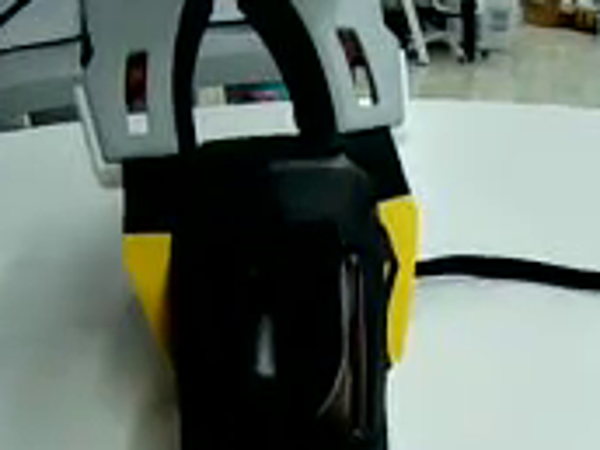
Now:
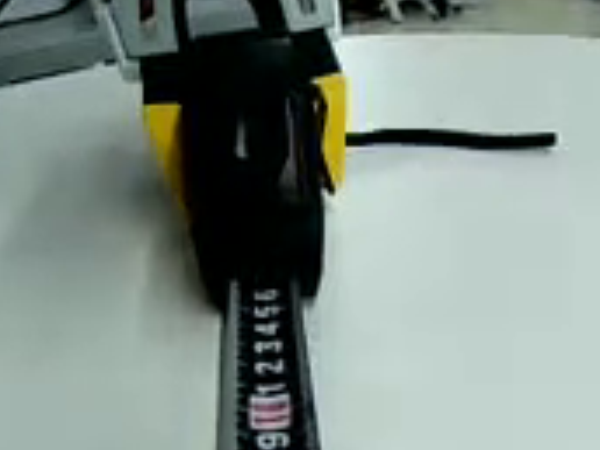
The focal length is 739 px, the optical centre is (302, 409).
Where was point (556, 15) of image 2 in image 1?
[585, 65]
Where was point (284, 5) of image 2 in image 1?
[333, 90]
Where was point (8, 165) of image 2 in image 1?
out of view
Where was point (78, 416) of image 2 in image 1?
out of view
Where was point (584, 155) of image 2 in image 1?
out of view
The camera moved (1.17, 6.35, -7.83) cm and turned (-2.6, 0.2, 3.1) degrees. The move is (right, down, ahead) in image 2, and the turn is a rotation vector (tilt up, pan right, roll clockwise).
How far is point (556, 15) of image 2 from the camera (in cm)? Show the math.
Match in image 1: (585, 65)
Lens distortion: too large to triangulate
Depth by eye ≈ 412.5 cm
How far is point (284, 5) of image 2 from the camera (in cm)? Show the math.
Match in image 1: (333, 90)
Lens distortion: too large to triangulate
Depth by eye ≈ 27.4 cm
